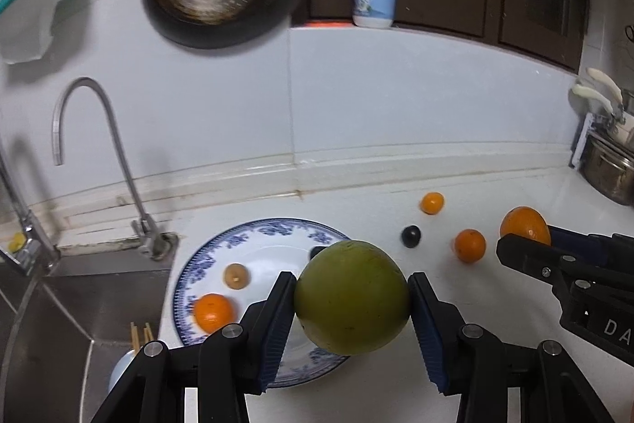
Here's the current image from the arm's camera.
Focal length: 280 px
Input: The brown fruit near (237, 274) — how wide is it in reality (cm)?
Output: 3 cm
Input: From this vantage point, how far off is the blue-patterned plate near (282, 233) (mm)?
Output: 341 mm
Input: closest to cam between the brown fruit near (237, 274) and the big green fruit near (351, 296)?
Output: The big green fruit
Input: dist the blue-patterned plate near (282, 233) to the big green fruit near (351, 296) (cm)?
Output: 26 cm
